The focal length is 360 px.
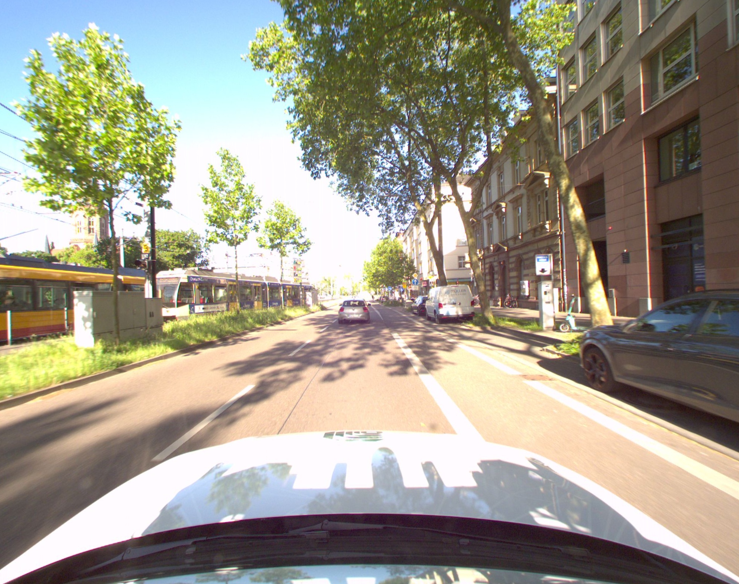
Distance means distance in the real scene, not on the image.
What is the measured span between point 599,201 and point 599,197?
0.24 metres

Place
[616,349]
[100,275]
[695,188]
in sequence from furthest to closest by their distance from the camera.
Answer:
1. [100,275]
2. [695,188]
3. [616,349]

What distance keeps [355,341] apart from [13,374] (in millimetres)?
8315

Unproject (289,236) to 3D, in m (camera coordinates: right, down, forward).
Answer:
(-6.06, -4.07, 26.58)

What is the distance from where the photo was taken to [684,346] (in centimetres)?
412

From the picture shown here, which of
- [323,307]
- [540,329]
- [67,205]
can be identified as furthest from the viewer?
[323,307]

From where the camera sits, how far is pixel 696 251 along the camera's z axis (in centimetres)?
1424

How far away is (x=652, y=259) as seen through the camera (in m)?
15.7

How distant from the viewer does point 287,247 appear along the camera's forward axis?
28.1 meters

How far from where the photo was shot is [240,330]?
48.2 feet

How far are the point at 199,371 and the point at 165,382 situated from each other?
972 millimetres

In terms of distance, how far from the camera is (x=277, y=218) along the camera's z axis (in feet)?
90.8

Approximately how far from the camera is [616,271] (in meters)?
17.7

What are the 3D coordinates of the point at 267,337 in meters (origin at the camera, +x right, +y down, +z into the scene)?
(-3.89, 1.69, 13.34)

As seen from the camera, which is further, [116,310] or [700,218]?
[700,218]

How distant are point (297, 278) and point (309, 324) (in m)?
16.2

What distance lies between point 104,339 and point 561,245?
23.1 meters

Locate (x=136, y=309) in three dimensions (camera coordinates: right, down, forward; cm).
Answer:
(-792, 58, 1171)

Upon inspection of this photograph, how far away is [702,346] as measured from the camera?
3941 mm

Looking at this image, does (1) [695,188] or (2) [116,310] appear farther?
(1) [695,188]

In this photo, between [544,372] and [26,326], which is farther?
[26,326]

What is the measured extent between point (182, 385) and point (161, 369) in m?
1.81

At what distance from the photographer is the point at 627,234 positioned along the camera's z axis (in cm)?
1688
